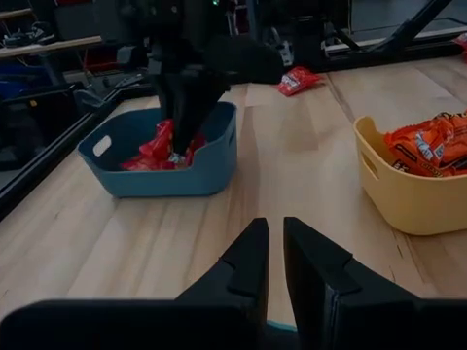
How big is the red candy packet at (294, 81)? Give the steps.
Physical size ≈ 6.3 cm
Edge pixels: (278, 89), (311, 73)
Size in pixels = √((311 − 278)² + (89 − 73)²) = 37 px
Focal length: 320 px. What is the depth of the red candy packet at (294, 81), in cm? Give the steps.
Distance from the camera = focal length × physical size / size in pixels = 320 × 6.3 / 37 = 54.5 cm
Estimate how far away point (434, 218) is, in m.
0.21
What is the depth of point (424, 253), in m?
0.21
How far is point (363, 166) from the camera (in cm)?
24.5
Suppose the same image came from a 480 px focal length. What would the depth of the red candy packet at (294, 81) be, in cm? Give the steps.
Distance from the camera = focal length × physical size / size in pixels = 480 × 6.3 / 37 = 81.7 cm
